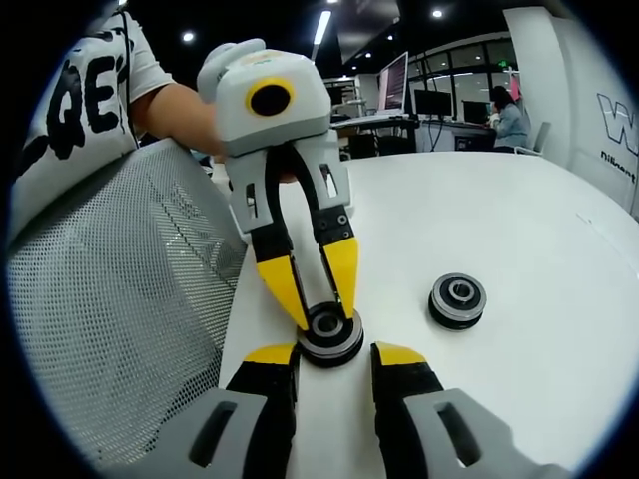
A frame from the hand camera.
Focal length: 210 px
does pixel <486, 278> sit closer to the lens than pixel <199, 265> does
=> Yes
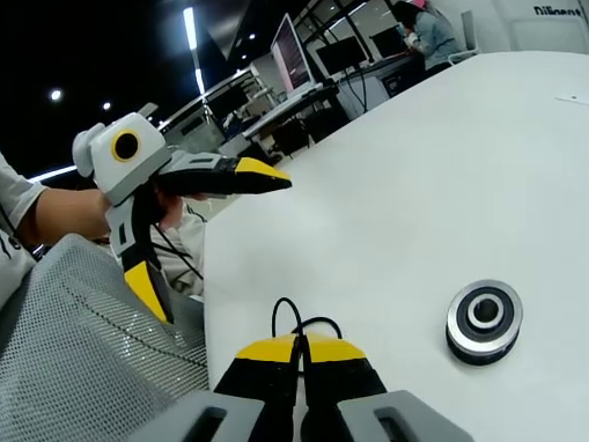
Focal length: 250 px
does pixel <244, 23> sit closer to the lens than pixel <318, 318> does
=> No
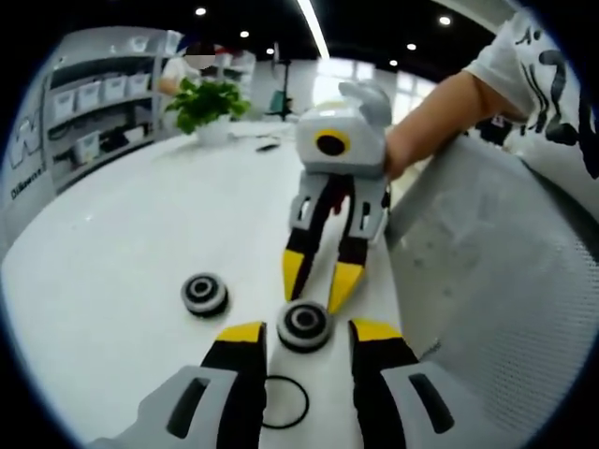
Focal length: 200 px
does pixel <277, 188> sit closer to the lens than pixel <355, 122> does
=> No
